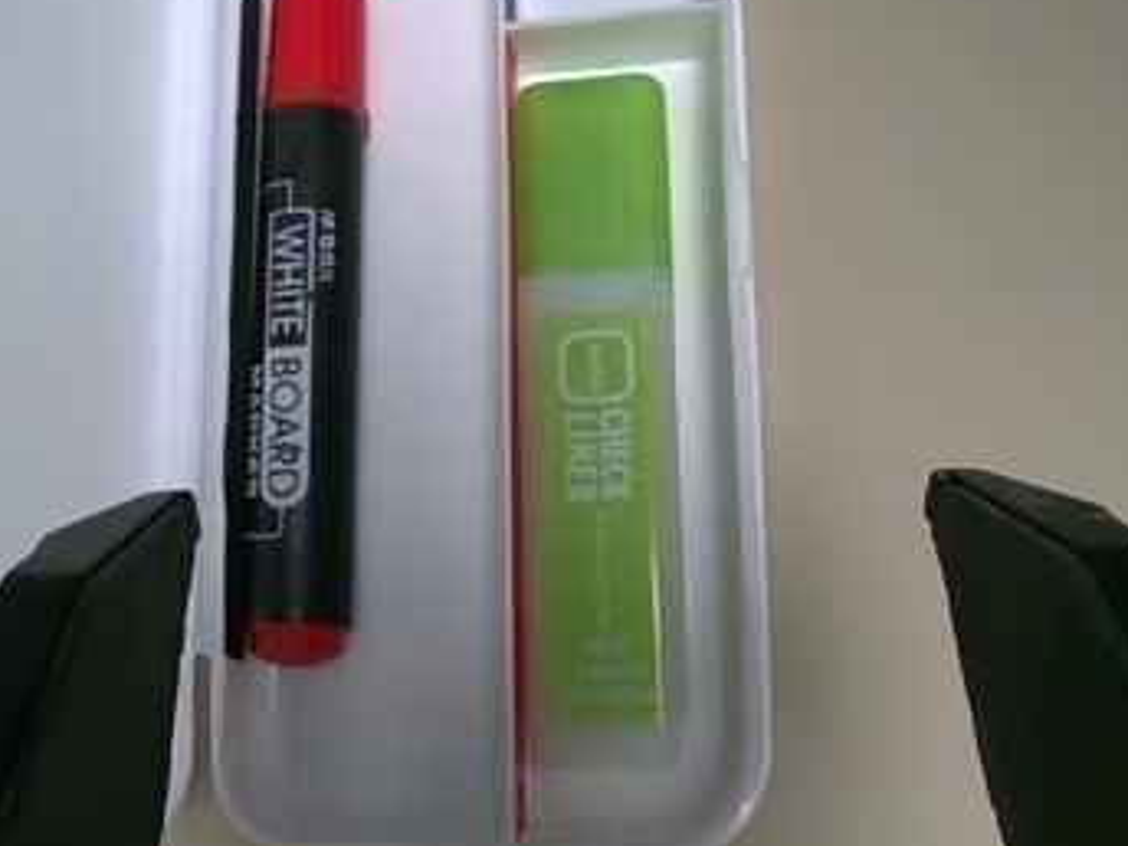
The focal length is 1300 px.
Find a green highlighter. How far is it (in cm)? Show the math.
Position in the image: (591, 132)
Opposite edges: (589, 81), (606, 762)
Size in the image = sqrt((606 - 589)^2 + (762 - 81)^2) = 681 px
Actual size: about 11.2 cm
Depth = focal length * actual size / size in the image = 1300 * 11.2 / 681 = 21.4 cm
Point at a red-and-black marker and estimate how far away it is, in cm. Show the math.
Position in the image: (309, 214)
Opposite edges: (253, 305), (358, 308)
Size in the image = sqrt((358 - 253)^2 + (308 - 305)^2) = 105 px
Actual size: about 1.7 cm
Depth = focal length * actual size / size in the image = 1300 * 1.7 / 105 = 21.0 cm
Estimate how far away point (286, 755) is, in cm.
20.8
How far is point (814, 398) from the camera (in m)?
0.210
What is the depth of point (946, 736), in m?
0.196
